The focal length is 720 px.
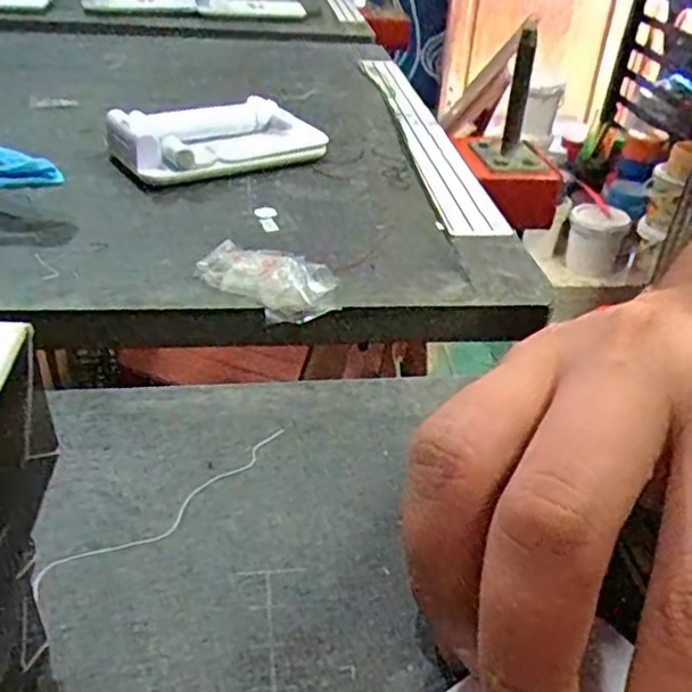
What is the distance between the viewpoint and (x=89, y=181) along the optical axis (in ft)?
1.203

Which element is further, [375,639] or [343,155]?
[343,155]

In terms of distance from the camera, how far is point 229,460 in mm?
210

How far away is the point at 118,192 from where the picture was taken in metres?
0.355

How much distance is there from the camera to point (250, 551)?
18.4 centimetres

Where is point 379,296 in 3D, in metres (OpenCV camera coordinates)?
(0.013, -0.020, 0.288)

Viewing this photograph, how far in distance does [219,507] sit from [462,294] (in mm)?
144

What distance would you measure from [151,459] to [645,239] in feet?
5.130

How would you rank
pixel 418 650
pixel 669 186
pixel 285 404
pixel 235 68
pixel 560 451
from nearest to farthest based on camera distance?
pixel 560 451 → pixel 418 650 → pixel 285 404 → pixel 235 68 → pixel 669 186

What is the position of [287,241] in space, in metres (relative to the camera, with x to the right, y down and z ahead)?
(-0.026, -0.047, 0.323)

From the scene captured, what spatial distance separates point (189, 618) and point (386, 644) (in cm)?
4.6

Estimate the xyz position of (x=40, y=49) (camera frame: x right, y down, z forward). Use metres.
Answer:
(-0.247, -0.240, 0.580)

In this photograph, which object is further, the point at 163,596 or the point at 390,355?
the point at 390,355

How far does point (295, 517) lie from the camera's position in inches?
7.65

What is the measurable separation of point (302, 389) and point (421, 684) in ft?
0.347

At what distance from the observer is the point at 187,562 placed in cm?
18.0

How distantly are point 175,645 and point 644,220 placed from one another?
1.582 m

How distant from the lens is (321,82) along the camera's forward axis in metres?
0.539

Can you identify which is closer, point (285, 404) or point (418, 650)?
point (418, 650)

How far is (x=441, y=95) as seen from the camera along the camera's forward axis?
9.211 ft

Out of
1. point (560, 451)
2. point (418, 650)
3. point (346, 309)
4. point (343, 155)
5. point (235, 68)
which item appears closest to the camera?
point (560, 451)

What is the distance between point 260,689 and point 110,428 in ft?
0.313

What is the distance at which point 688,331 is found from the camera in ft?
0.475
